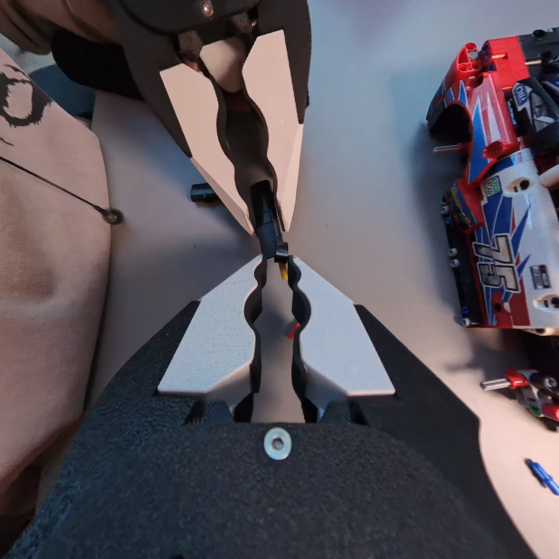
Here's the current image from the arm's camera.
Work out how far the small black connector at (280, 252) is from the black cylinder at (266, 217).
That's roughly 2.8 centimeters.
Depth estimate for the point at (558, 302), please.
The point at (558, 302) sits about 11.6 centimeters away.
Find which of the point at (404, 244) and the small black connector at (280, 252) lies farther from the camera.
The point at (404, 244) sits farther back.
